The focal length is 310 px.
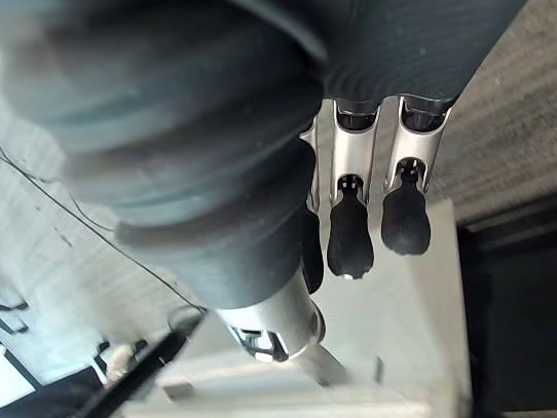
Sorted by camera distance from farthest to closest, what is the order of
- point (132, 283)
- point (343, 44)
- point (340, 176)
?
point (132, 283) > point (340, 176) > point (343, 44)

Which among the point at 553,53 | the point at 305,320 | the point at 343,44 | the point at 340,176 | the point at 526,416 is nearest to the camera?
the point at 343,44

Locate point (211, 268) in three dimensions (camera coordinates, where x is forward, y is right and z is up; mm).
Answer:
(62, -13, -12)

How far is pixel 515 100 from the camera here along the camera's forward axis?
1.717ft

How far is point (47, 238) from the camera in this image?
4.679 ft

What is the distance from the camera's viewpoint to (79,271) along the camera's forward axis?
1.415 metres

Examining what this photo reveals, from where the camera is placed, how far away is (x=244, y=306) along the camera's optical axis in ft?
0.236

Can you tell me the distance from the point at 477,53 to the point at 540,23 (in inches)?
23.33

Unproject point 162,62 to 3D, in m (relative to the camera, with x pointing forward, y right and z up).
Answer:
(0.042, -0.015, 0.019)

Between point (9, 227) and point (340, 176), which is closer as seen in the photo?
point (340, 176)

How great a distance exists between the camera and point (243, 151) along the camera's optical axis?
52 mm

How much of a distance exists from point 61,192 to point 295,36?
1.471 m

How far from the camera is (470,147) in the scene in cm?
58.8

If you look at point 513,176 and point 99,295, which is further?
point 99,295

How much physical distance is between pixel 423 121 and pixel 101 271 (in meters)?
1.486

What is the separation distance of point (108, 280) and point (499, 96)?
4.748 feet

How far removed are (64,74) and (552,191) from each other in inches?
29.51

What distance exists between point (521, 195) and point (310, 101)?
705mm

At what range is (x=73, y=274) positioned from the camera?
1.451m

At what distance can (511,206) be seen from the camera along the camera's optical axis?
606 millimetres

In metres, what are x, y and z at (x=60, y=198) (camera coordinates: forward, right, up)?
(1.266, -0.865, 0.039)

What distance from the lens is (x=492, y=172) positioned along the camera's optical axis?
1.940 feet

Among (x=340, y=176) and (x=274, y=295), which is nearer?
(x=274, y=295)
